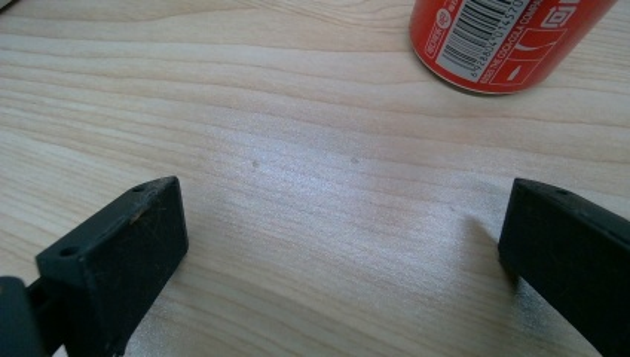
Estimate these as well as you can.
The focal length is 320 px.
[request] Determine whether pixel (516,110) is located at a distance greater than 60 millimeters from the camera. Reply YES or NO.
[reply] YES.
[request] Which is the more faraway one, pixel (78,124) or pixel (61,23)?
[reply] Pixel (61,23).
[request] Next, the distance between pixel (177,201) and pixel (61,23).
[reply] 119 millimeters.
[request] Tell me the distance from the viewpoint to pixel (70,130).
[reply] 114 millimeters.
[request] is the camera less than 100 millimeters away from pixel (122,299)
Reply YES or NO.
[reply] YES.
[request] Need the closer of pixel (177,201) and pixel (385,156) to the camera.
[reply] Pixel (177,201).
